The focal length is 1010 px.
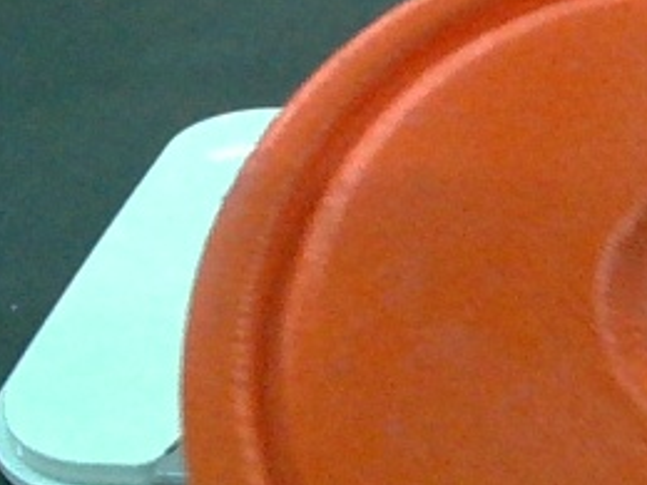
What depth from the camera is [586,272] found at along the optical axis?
0.069 m

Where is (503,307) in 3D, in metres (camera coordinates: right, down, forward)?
(0.013, 0.005, 0.070)

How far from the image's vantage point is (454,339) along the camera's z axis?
70 millimetres

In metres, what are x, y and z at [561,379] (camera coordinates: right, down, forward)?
(0.016, 0.009, 0.068)

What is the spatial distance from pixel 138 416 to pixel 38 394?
46 mm

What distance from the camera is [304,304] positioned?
72mm

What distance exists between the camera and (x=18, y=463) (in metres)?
0.428

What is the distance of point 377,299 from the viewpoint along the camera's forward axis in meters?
0.071

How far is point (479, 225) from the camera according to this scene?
0.234 ft

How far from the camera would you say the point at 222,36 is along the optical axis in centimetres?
86.4

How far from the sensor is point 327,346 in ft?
0.232

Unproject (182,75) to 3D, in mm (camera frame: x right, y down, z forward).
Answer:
(-103, -127, 791)

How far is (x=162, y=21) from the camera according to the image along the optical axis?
0.903 metres
